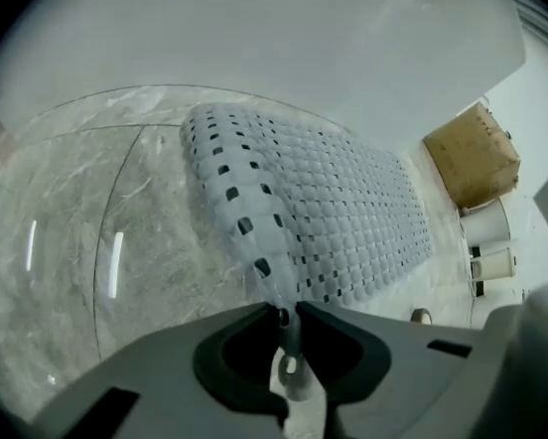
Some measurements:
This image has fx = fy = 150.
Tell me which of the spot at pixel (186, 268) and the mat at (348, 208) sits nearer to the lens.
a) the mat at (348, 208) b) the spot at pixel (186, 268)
b
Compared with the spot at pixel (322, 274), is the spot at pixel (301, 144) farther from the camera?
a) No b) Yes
b
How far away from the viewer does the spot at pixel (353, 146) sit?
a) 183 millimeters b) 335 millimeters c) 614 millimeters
b
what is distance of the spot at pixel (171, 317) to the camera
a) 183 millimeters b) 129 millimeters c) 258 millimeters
b
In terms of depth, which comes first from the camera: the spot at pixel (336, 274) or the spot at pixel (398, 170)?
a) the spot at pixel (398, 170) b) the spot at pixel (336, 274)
b
